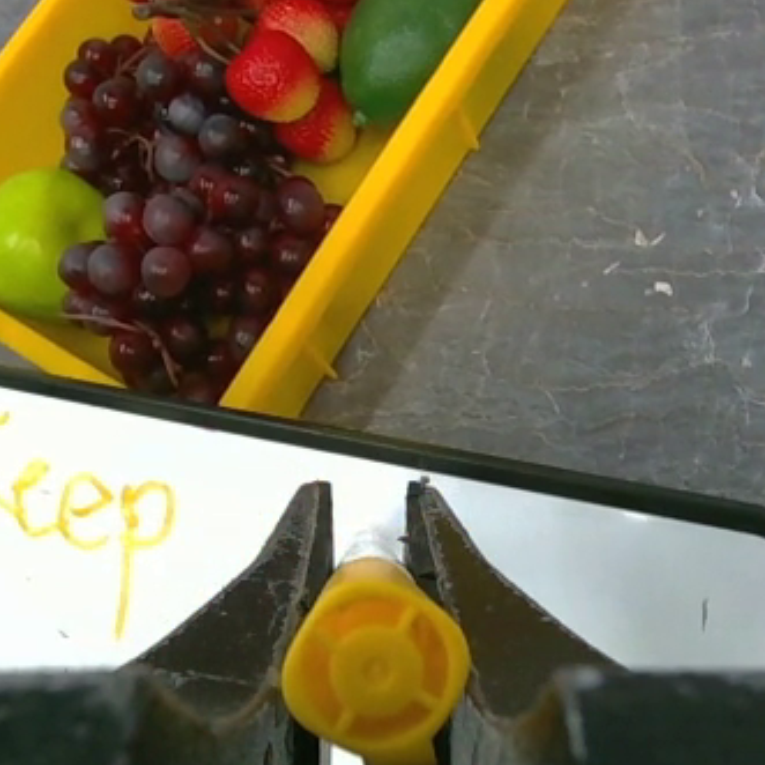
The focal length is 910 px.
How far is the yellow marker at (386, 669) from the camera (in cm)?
8.0
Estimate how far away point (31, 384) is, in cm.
25.9
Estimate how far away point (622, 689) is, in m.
0.036
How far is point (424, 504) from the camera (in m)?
0.135
